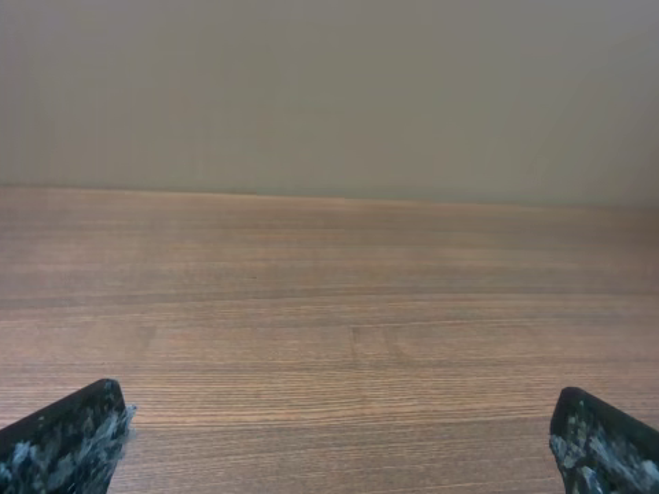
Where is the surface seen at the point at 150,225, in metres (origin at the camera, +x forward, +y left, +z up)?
(0.516, 0.204, 0.024)

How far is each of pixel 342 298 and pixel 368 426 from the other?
0.473 feet

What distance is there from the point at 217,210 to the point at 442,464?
0.399 meters

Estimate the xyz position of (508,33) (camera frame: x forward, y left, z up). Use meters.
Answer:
(0.550, -0.226, 0.269)

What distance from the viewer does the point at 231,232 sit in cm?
51.5

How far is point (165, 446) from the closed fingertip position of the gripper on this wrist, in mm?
226

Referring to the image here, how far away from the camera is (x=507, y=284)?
0.467 meters

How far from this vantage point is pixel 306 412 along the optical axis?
30.5 centimetres

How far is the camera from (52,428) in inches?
2.87

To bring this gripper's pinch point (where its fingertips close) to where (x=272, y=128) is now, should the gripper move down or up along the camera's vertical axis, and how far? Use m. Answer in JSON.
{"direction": "up", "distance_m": 0.189}

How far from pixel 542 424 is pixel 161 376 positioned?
0.902ft

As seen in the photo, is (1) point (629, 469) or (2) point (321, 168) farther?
(2) point (321, 168)

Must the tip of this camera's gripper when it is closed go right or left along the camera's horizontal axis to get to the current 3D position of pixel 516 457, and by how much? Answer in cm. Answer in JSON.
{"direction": "right", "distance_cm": 12.0}

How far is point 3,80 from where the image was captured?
525mm

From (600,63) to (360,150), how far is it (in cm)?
34.1

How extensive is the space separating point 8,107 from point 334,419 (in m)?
0.534

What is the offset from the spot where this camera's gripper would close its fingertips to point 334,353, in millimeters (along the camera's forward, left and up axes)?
(261, -2, -51)

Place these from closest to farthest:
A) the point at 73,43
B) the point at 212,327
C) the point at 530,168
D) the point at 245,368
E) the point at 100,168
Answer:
1. the point at 245,368
2. the point at 212,327
3. the point at 73,43
4. the point at 100,168
5. the point at 530,168

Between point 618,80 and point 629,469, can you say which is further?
point 618,80

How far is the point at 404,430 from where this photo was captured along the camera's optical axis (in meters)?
0.298

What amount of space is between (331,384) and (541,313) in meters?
0.229

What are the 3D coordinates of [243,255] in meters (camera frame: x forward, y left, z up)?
(0.476, 0.090, -0.010)

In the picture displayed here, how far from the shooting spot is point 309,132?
59.2 cm

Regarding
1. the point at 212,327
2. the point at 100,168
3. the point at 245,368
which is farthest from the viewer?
the point at 100,168

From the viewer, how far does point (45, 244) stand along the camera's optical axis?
46.3 cm

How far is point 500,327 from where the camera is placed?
40.2cm

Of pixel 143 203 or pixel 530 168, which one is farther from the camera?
pixel 530 168
